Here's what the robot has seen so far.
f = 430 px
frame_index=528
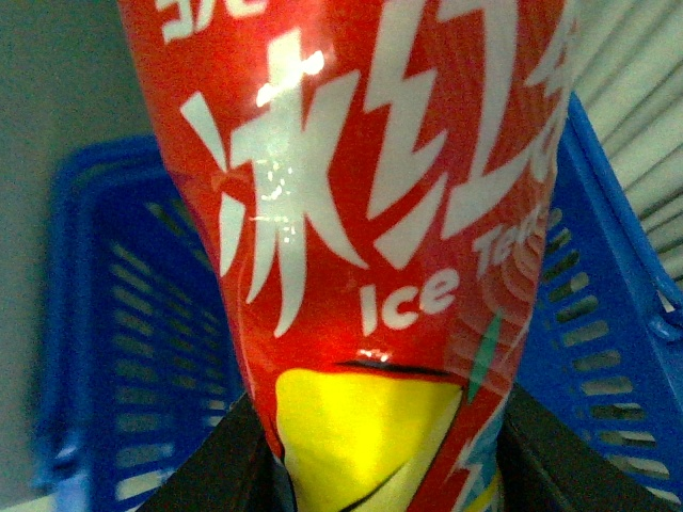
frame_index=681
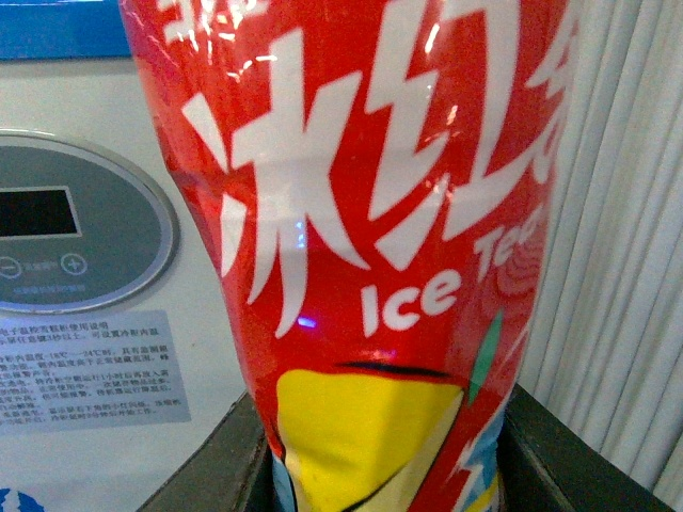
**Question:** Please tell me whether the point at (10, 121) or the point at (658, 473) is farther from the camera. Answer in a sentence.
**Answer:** When the point at (10, 121) and the point at (658, 473) are compared by camera distance, the farther is the point at (658, 473).

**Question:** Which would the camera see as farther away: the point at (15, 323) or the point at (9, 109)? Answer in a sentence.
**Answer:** Of the point at (15, 323) and the point at (9, 109), the one sitting further away is the point at (15, 323).

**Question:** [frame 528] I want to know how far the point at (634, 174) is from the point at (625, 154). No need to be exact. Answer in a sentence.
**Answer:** From the point at (634, 174) to the point at (625, 154) it is 2 centimetres.

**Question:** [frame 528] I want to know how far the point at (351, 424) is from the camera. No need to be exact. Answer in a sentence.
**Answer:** Seen from the camera, the point at (351, 424) lies at a depth of 6 centimetres.

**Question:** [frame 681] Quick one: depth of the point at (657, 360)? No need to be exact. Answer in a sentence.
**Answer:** Relative to the camera, the point at (657, 360) sits at a depth of 45 centimetres.

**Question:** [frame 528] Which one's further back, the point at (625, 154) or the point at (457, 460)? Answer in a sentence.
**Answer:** In terms of distance to the camera, between the point at (625, 154) and the point at (457, 460) the larger belongs to the point at (625, 154).

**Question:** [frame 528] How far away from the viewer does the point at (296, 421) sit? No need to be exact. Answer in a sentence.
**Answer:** In camera coordinates, the point at (296, 421) has a depth of 6 centimetres.

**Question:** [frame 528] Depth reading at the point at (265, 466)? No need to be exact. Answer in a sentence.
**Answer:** The point at (265, 466) lies at roughly 7 centimetres from the camera.

